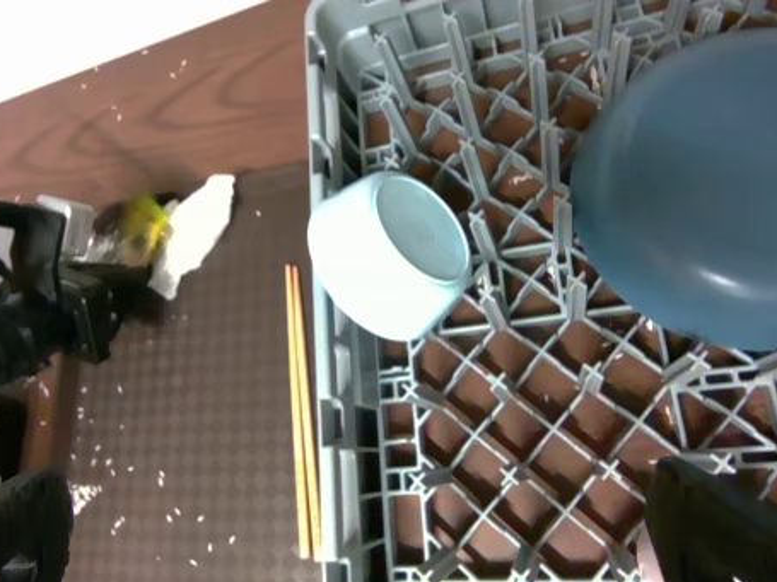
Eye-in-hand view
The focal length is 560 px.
1. Distance, please: fingertips to the grey rack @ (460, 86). A rough figure will do.
That's about 36 cm.
2. Q: how far are the fingertips from the white bowl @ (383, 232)? A rough figure will do.
The gap is 25 cm.
